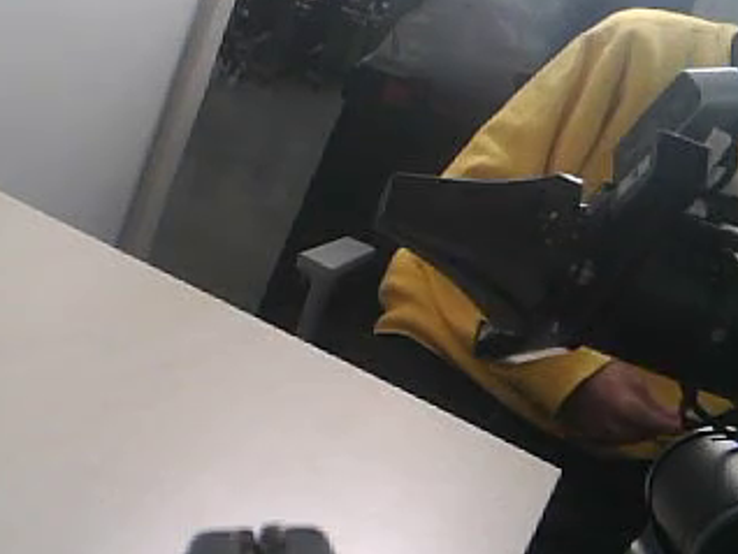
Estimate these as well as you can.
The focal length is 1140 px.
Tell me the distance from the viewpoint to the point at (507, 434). Around 131cm
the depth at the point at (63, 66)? Around 130cm
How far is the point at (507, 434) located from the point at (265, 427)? Around 56cm
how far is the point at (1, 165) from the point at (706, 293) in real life Around 97cm
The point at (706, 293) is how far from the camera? Around 49cm
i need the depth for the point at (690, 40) Around 141cm
